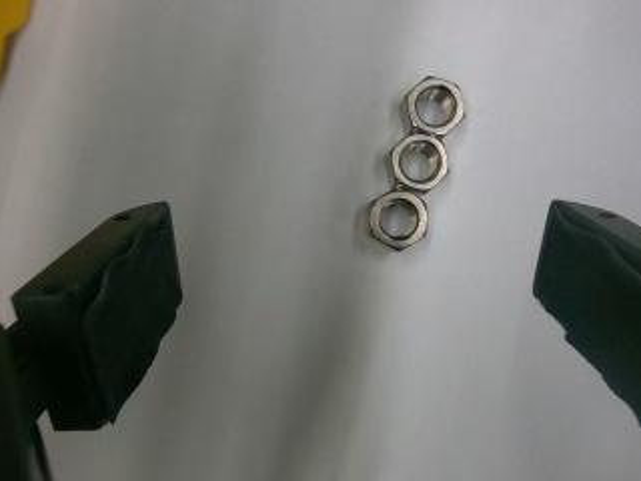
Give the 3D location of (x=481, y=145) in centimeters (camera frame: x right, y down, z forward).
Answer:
(6.4, -3.8, 17.1)

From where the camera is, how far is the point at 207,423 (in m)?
0.170

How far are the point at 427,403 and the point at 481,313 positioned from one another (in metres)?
0.042

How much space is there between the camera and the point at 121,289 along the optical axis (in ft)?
0.249

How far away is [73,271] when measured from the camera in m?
0.071

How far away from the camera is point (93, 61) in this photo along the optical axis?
0.556 feet

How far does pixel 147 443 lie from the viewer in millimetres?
170

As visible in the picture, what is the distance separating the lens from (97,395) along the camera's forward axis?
0.230 ft

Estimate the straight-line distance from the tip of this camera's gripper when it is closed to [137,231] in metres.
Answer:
0.054

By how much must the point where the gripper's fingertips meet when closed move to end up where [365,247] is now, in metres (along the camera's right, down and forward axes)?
(0.006, 0.001, 0.060)

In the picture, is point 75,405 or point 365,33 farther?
point 365,33

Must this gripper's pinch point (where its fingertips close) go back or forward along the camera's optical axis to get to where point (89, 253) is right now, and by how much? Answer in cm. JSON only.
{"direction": "back", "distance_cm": 3.5}

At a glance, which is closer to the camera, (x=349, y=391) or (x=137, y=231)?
(x=137, y=231)

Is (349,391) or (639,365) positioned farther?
(349,391)

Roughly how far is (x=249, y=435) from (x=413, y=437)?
65mm

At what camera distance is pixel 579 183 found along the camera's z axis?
17.2cm

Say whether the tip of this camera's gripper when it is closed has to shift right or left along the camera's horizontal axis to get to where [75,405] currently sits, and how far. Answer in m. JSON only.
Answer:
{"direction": "left", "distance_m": 0.051}

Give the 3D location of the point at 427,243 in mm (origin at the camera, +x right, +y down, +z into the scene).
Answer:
(42, 1, 172)

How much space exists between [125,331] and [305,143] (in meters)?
0.112

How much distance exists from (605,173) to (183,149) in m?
0.168

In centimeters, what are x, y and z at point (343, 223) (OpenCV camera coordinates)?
(0.9, -0.7, 17.1)

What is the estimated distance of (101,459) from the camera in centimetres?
16.9

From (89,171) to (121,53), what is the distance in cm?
4.8

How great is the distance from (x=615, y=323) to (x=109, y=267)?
88 millimetres

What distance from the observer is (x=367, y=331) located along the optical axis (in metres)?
0.171
